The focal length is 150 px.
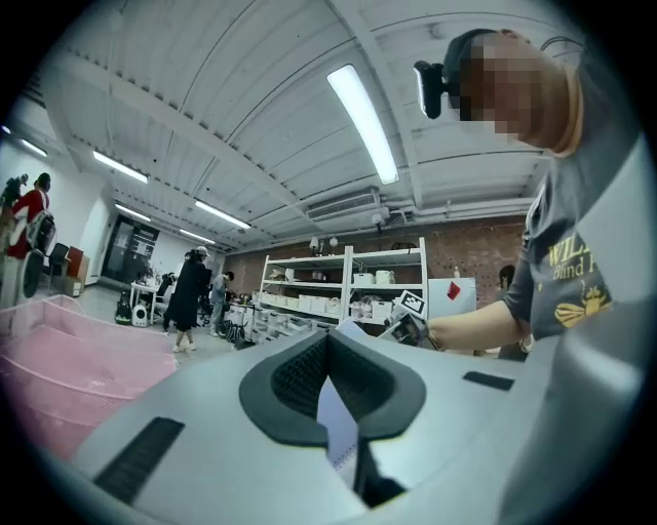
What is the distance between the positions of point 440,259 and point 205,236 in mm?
6297

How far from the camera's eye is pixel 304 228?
3.786m

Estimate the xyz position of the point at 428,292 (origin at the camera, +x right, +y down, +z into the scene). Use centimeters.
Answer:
(113.3, 37.7, 153.4)

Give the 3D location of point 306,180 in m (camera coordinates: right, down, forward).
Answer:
(-0.325, -1.225, 2.253)

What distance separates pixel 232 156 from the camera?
1649mm

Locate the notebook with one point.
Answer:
(339,431)

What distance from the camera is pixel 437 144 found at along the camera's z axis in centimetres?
130.7

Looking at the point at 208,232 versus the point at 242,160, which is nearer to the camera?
the point at 242,160

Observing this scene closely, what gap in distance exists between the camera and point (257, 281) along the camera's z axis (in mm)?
4389

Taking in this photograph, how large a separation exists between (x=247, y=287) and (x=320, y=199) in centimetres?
365.8

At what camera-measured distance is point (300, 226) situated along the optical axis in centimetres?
372.2

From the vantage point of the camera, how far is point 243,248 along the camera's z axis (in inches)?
203.70

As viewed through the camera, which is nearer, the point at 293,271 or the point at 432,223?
the point at 432,223

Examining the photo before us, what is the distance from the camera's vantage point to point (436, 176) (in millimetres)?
1768

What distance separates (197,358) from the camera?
1.689m

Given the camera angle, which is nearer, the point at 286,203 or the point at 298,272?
the point at 286,203

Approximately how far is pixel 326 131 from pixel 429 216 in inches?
72.42

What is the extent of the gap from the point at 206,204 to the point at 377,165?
2954 mm
